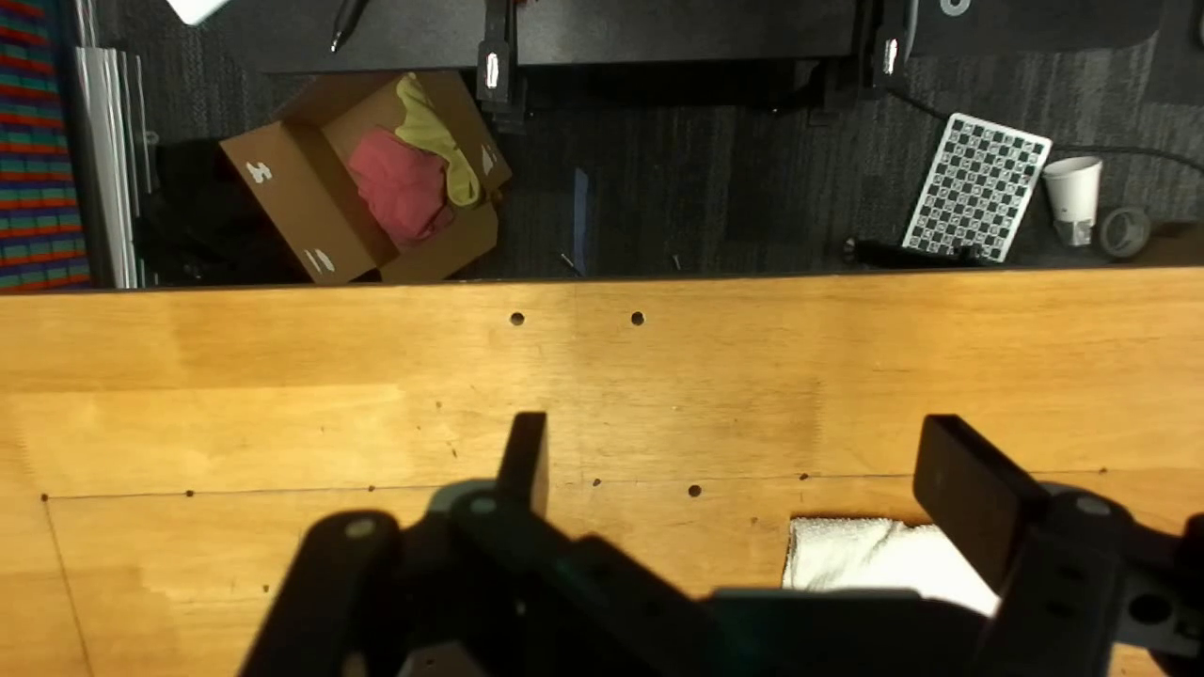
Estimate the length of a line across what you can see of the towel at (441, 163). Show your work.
Physical span ≈ 21.3 cm
Edges: (396, 90), (468, 206)
Span in pixels = √((468 − 396)² + (206 − 90)²) = 137 px
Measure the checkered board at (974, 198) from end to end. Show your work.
Physical span ≈ 24.0 cm
Edges: (954, 255), (1002, 126)
Span in pixels = √((1002 − 954)² + (255 − 126)²) = 138 px
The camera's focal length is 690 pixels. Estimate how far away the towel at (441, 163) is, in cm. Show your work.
Depth = focal length × physical span / span in pixels = 690 × 21.3 / 137 = 107.3 cm
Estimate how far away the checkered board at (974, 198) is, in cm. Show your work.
Depth = focal length × physical span / span in pixels = 690 × 24.0 / 138 = 120.0 cm
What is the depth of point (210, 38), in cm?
118.9
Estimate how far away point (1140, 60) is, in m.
1.233
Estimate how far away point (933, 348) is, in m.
0.466
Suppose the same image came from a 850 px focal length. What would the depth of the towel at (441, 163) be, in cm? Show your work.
Depth = focal length × physical span / span in pixels = 850 × 21.3 / 137 = 132.2 cm
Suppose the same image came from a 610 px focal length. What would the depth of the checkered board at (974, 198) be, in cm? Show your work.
Depth = focal length × physical span / span in pixels = 610 × 24.0 / 138 = 106.1 cm
